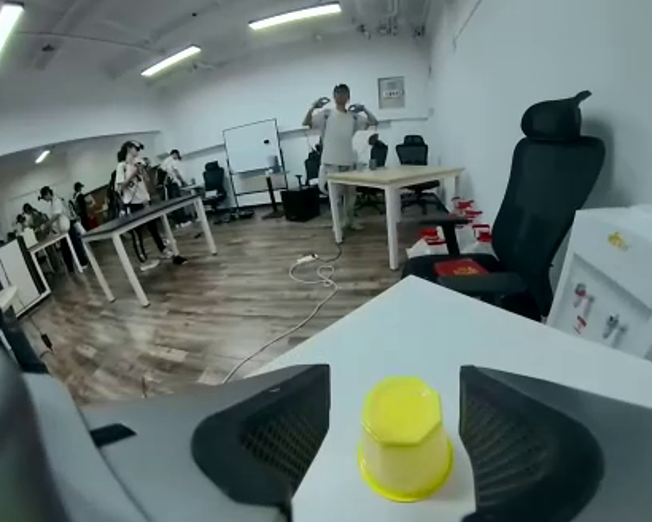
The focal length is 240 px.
[request] How do pixel x=253, y=381 and the lone upturned yellow plastic cup at x=404, y=443 compare, which is closer to the camera?
[reply] Pixel x=253, y=381
[request] i need the depth for pixel x=264, y=123
Measure in centimetres.
[reply] Roughly 430cm
[request] Out of pixel x=609, y=148 and pixel x=465, y=86, which one is the farther away?
[reply] Pixel x=465, y=86
[request] Please report the distance between the lens and pixel x=407, y=116. Measure in centimetres.
[reply] Roughly 370cm
[request] Tell me the distance between the camera and pixel x=374, y=239. Measure in centimetres.
[reply] Roughly 264cm
